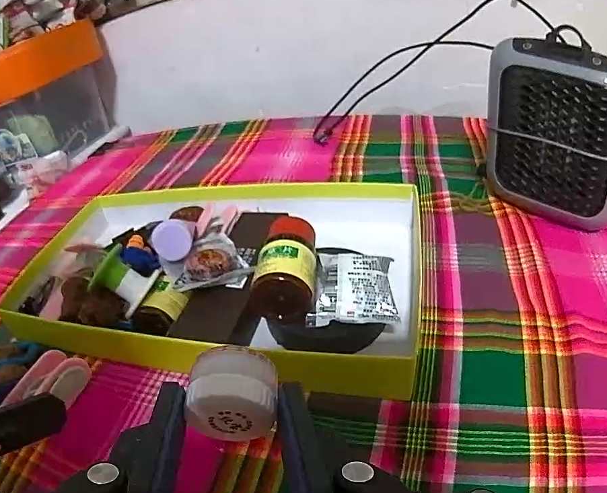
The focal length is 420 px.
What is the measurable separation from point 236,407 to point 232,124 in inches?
19.60

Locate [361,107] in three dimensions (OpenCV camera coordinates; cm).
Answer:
(9.5, -21.5, 61.7)

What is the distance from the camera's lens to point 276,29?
570mm

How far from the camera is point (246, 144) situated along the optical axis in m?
0.482

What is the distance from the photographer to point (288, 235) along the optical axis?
22.3 centimetres

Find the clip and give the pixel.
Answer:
(49, 372)

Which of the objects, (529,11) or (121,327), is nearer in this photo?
(121,327)

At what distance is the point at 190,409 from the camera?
10.9 cm

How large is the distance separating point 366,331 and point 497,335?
0.257 ft

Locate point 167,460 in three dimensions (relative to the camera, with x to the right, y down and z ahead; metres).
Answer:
(-0.029, 0.047, 0.079)

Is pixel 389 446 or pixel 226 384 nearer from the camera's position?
pixel 226 384

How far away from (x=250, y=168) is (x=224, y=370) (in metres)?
0.334

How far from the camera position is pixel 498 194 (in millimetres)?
317

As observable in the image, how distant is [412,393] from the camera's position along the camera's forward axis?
19.2 centimetres

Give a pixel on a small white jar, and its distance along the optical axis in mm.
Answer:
(231,395), 105 mm

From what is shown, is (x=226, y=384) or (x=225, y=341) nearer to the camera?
(x=226, y=384)

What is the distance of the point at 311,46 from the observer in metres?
0.577

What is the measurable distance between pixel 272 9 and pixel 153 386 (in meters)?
0.556

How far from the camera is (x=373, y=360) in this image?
17.4 centimetres
